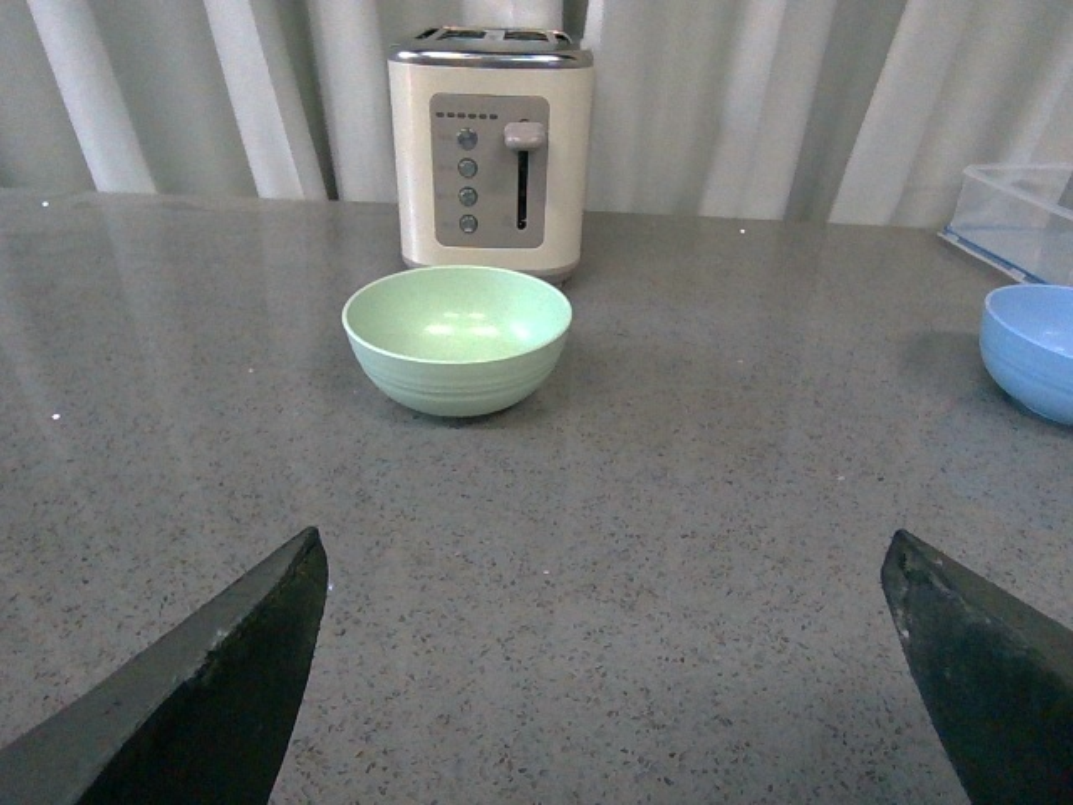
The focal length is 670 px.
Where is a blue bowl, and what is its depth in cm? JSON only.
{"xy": [1026, 342], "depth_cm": 40.4}
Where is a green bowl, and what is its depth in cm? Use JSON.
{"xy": [453, 339], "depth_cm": 45.9}
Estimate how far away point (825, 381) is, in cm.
46.7
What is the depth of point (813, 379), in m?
0.47
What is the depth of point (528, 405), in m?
0.42
